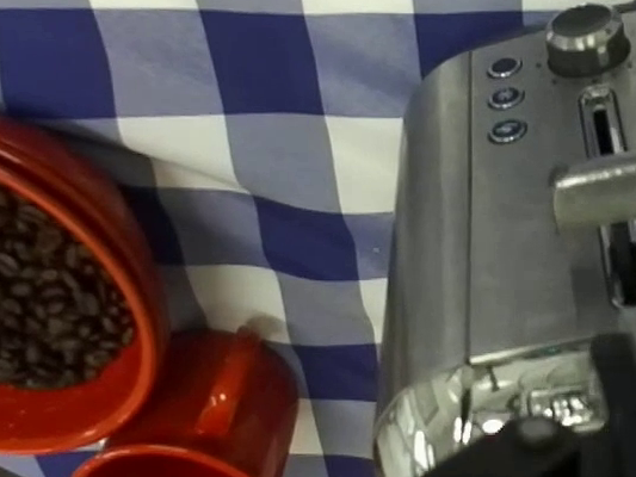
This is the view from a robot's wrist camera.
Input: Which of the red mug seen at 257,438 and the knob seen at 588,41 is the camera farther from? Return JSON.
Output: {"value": "red mug"}
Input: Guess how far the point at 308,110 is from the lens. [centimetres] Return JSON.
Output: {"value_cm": 35.9}
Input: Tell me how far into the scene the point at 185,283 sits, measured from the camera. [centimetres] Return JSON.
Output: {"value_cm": 42.6}
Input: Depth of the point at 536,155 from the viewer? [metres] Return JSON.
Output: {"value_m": 0.242}
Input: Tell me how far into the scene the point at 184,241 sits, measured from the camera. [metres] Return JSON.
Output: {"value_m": 0.412}
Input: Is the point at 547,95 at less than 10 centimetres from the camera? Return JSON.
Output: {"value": false}
